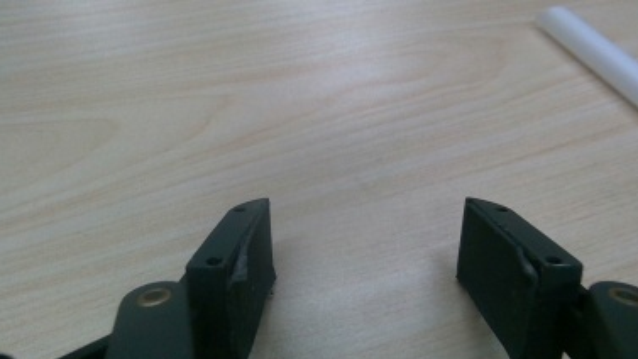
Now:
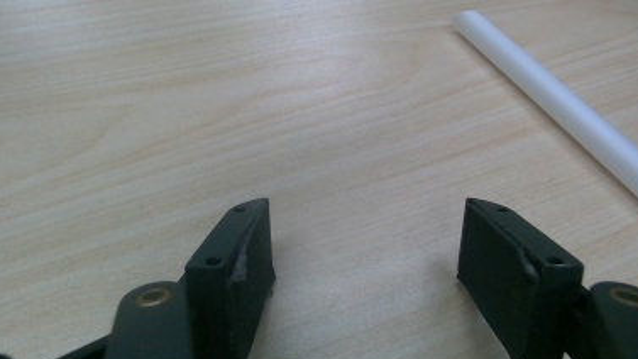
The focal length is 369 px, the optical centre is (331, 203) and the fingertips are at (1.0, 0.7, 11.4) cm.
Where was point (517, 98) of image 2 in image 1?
[608, 94]
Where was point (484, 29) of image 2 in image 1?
[572, 25]
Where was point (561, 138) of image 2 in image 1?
out of view
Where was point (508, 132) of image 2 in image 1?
[602, 129]
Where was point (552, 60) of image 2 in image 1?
out of view
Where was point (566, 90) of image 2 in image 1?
out of view
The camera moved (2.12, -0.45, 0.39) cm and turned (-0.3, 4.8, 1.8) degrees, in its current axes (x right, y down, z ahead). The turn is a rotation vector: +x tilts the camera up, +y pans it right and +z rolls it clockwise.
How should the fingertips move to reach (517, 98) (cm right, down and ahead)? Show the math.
Match in image 1: (608, 94)
Lens distortion: small
Corrected for the turn = (608, 94) rotated by (0.3, -4.8, -1.8) degrees = (560, 90)
Shift in x = 560 − 517 = 43 px
Pixels from centre = 560 − 331 = 229 px
Depth = (focal length × move right − pixels from centre × move ahead) ÷ shift = (369 × 2.12 − 229 × 0.39) ÷ 43 = (782.28 − 89.31) ÷ 43 = 692.97 ÷ 43 = 16.1 cm
Right of the camera = (x − centre x) × depth ÷ focal length = (517 − 331) × 16.1 ÷ 369 = 8.1 cm
Down from the camera = (y − centre y) × depth ÷ focal length = (98 − 203) × 16.1 ÷ 369 = -4.6 cm
Offset = (right, down, depth) − fingertips = (8.1, -4.6, 16.1) − (1.0, 0.7, 11.4) = (7.1, -5.3, 4.7) cm
Between the fingers? no
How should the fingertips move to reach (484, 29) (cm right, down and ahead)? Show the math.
Match in image 1: (572, 25)
Lens distortion: small
Corrected for the turn = (572, 25) rotated by (0.3, -4.8, -1.8) degrees = (525, 25)
Shift in x = 525 − 484 = 41 px
Pixels from centre = 525 − 331 = 194 px
Depth = (focal length × move right − pixels from centre × move ahead) ÷ shift = (369 × 2.12 − 194 × 0.39) ÷ 41 = (782.28 − 75.66) ÷ 41 = 706.62 ÷ 41 = 17.2 cm
Right of the camera = (x − centre x) × depth ÷ focal length = (484 − 331) × 17.2 ÷ 369 = 7.1 cm
Down from the camera = (y − centre y) × depth ÷ focal length = (29 − 203) × 17.2 ÷ 369 = -8.1 cm
Offset = (right, down, depth) − fingertips = (7.1, -8.1, 17.2) − (1.0, 0.7, 11.4) = (6.1, -8.8, 5.8) cm
Between the fingers? no
